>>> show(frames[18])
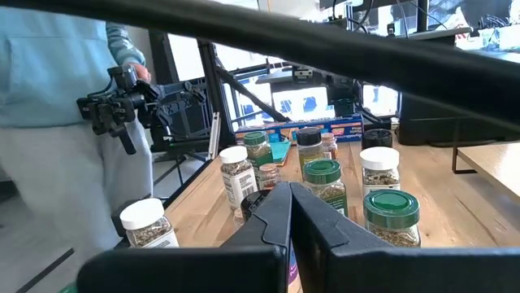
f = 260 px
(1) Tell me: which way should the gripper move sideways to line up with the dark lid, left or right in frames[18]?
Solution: right
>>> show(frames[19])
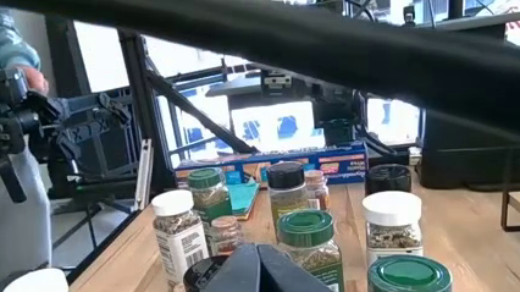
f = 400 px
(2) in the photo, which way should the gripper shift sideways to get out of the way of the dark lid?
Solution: left
